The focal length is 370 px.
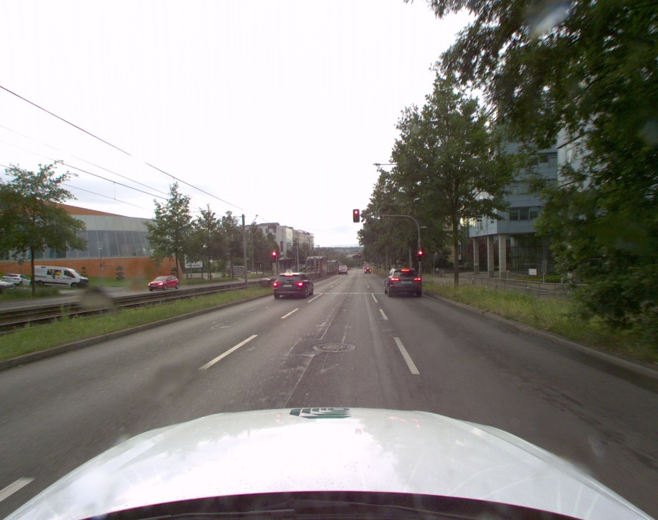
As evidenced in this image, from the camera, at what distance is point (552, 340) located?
25.3ft

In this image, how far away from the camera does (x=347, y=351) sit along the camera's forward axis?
6857mm

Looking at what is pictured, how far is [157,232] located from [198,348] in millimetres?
48896

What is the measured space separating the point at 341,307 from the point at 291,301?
3614 millimetres

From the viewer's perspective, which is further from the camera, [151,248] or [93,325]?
[151,248]

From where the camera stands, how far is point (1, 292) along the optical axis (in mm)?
26684

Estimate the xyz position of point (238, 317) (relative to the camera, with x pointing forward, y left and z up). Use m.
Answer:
(11.78, 3.00, -1.86)

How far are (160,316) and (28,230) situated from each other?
955 inches

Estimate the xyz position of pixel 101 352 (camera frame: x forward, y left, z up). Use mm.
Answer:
(6641, 4285, -1711)

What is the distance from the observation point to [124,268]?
2404 inches

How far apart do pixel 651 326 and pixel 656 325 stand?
0.21 feet

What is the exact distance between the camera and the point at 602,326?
6.63 m

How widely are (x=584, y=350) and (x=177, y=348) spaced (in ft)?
25.0

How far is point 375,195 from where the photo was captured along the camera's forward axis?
1447 inches

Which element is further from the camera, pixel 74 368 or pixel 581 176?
pixel 581 176

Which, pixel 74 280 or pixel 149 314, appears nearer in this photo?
pixel 149 314

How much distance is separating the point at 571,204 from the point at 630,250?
4.66 feet

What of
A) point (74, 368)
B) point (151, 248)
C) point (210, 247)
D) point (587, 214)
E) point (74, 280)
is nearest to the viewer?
point (74, 368)

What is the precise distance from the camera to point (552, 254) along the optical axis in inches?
293

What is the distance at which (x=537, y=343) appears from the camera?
7.59 m

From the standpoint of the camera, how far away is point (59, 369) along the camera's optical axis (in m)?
5.48

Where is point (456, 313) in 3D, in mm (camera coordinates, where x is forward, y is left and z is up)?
(12637, -4343, -1826)

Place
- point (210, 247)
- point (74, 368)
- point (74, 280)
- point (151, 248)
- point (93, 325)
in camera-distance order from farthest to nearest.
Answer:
point (210, 247), point (151, 248), point (74, 280), point (93, 325), point (74, 368)
